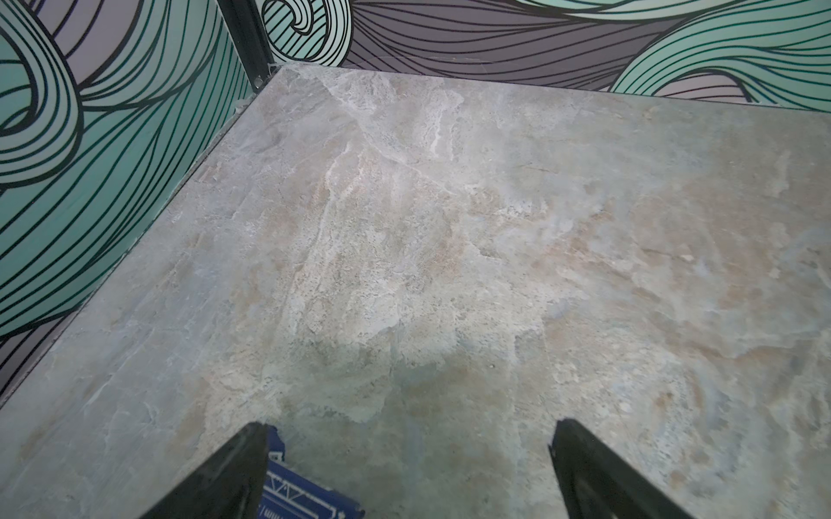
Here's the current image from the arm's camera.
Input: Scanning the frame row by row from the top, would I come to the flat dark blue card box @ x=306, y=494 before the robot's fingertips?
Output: No
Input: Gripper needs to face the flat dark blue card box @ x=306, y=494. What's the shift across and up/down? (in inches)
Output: Left: 1.7 in; down: 1.9 in
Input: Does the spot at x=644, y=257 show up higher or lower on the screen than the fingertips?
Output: Higher
